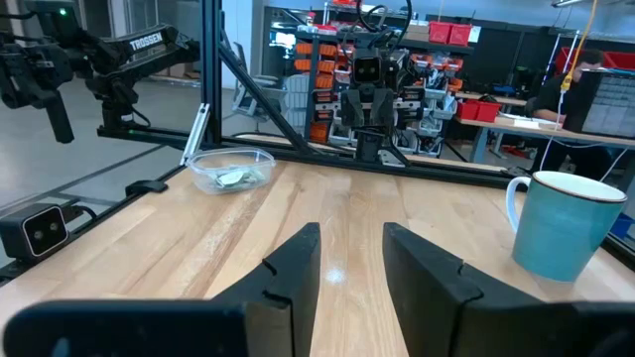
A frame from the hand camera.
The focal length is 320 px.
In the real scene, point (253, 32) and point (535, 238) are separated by 14 ft, point to point.
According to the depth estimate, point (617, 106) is 7 ft from the camera.
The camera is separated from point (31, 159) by 8 ft.
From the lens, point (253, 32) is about 14 ft away.
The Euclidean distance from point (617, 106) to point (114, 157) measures 12 ft.
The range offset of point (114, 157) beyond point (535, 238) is 8 ft.
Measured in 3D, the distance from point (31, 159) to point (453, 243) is 11 ft.
